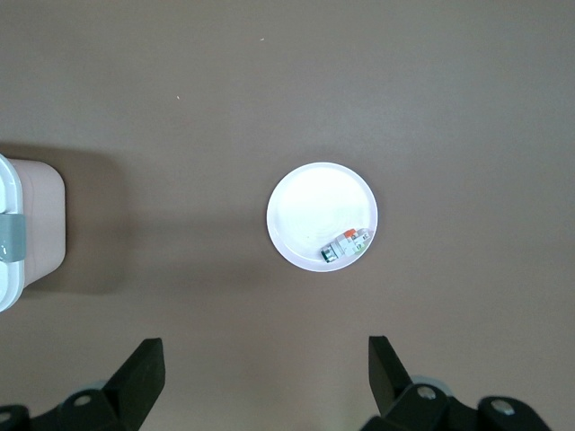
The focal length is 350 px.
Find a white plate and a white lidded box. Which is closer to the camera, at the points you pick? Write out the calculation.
White plate: at (305, 210), depth ≈ 59.2 cm
White lidded box: at (28, 225), depth ≈ 49.6 cm
Compare the depths: 49.6 < 59.2
Closer to the camera: white lidded box
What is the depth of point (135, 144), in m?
0.591
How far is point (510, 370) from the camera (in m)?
0.622
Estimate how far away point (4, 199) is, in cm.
45.1
